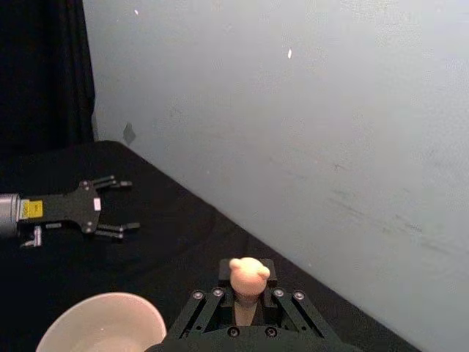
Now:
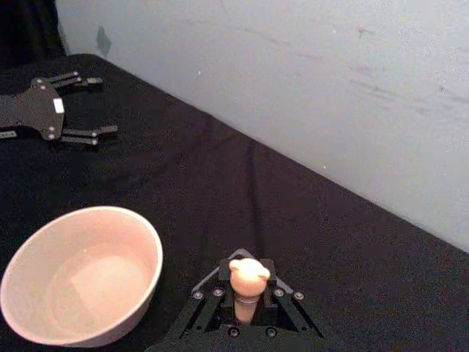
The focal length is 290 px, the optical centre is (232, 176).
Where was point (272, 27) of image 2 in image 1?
[269, 150]
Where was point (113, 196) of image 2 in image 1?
[124, 281]
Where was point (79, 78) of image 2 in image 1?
[114, 181]
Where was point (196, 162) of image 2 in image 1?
[199, 252]
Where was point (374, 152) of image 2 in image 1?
[350, 258]
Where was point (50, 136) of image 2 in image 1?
[88, 230]
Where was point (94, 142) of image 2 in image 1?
[121, 236]
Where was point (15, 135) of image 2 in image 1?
[59, 226]
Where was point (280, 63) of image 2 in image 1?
[274, 177]
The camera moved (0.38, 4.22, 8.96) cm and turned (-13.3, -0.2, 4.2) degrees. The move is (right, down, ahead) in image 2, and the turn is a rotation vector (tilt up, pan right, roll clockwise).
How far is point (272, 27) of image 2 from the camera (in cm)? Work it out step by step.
Same point in image 1: (269, 150)
Lens distortion: small
Without the rotation = (269, 150) rotated by (13.3, 0.2, -4.2) degrees = (267, 77)
Disparity in y = 77 − 27 = 50 px
Pixels from centre = 77 − 176 = -99 px
Depth = (focal length × move down − pixels from centre × move ahead) ÷ disparity = (290 × 4.22 − (-99) × 8.96) ÷ 50 = (1223.8 − (-887.04)) ÷ 50 = 2110.84 ÷ 50 = 42.2 cm
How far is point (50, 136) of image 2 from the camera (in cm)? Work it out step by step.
Same point in image 1: (88, 230)
Lens distortion: small
Without the rotation = (88, 230) rotated by (13.3, 0.2, -4.2) degrees = (94, 172)
Disparity in x = 94 − 50 = 44 px
Pixels from centre = 94 − 232 = -138 px
Depth = (focal length × move right − pixels from centre × move ahead) ÷ disparity = (290 × 0.38 − (-138) × 8.96) ÷ 44 = (110.2 − (-1236.48)) ÷ 44 = 1346.68 ÷ 44 = 30.6 cm
